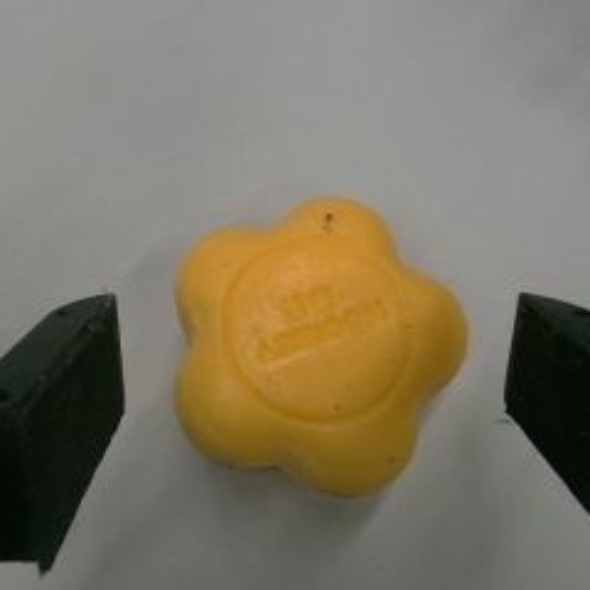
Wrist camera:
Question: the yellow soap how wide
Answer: 0.058 m.

